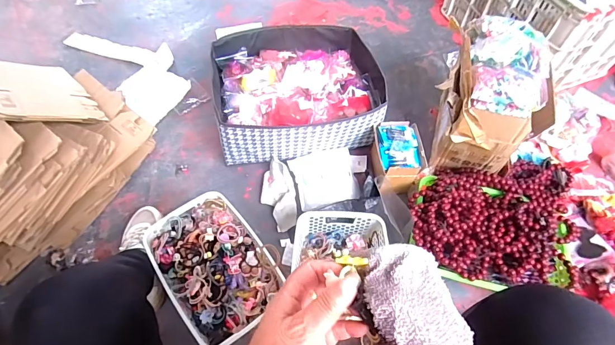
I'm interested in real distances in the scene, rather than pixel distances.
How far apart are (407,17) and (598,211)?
0.900m

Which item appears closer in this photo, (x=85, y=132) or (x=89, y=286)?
(x=89, y=286)

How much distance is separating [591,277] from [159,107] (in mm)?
1170

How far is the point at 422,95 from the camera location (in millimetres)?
1138

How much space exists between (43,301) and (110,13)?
1277 millimetres

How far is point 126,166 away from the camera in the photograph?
36.06 inches

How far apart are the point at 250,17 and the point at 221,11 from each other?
12.1 centimetres

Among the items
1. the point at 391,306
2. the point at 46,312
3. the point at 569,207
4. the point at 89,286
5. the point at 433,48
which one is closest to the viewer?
the point at 391,306

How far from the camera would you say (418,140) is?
0.876 metres

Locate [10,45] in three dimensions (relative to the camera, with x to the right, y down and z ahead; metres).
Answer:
(-0.989, -0.423, 1.196)

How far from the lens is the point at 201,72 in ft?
3.767

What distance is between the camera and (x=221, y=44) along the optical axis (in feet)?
3.172

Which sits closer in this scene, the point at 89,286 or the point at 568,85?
the point at 89,286

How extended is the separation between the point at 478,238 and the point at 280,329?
626mm

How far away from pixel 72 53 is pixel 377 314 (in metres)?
1.298

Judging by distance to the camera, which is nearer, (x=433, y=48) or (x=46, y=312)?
(x=46, y=312)

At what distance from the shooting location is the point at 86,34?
4.055ft

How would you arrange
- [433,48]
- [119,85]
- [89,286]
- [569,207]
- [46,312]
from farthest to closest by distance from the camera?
[433,48] > [119,85] > [569,207] > [89,286] > [46,312]

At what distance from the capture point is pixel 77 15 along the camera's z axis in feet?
4.241

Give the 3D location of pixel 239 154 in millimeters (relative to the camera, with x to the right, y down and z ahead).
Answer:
(-170, -46, 901)

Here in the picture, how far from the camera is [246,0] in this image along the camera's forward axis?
1.406 m

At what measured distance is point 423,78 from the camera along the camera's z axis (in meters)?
1.174

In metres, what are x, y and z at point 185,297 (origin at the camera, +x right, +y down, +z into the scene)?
(-0.242, 0.248, 0.713)
